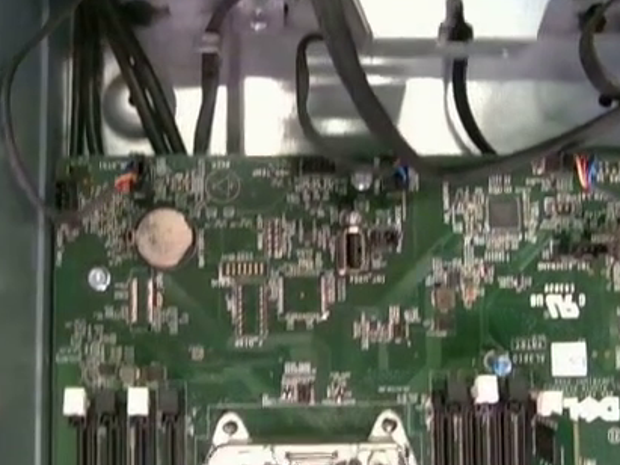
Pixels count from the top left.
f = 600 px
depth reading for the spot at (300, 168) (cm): 21.7
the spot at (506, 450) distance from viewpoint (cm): 21.0
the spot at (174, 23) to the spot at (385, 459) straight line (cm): 18.1
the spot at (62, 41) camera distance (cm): 22.3
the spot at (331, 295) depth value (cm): 21.4
